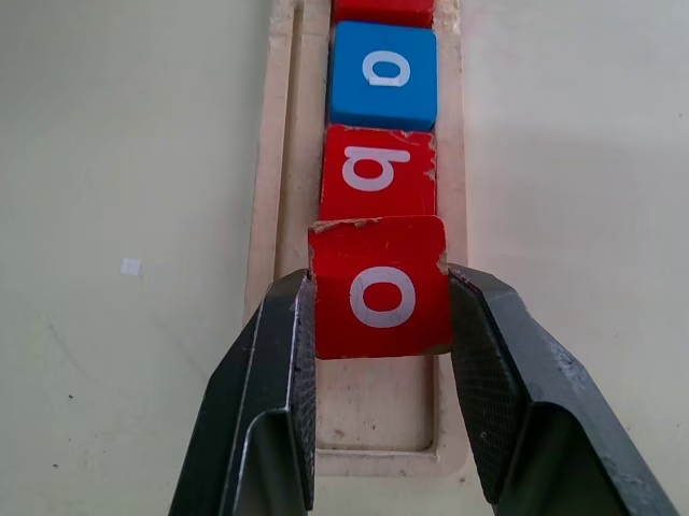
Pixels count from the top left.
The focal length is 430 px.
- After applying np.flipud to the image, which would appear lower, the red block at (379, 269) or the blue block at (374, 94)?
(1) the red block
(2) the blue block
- 2
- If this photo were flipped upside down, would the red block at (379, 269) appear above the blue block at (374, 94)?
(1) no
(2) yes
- 2
